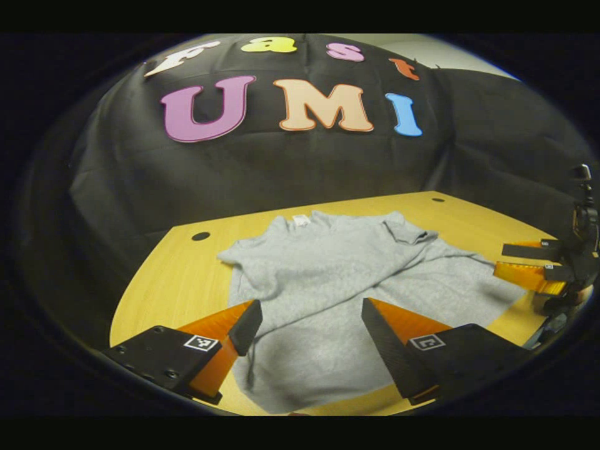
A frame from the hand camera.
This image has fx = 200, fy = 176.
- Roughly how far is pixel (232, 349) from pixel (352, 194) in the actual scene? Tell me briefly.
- Around 73.6 cm, point to point.
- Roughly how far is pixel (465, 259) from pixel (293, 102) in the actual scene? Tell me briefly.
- Around 69.8 cm, point to point.
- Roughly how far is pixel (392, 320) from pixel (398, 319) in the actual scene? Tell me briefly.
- Around 0.4 cm, point to point.
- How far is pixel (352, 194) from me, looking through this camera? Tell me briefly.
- The camera is 74.5 cm from pixel (352, 194).
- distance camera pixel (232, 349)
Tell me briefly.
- About 8.2 cm from the camera.
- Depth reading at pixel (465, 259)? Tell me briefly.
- It's 26.6 cm away.
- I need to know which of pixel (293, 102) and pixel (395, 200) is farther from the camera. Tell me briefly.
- Pixel (395, 200), it's more distant.
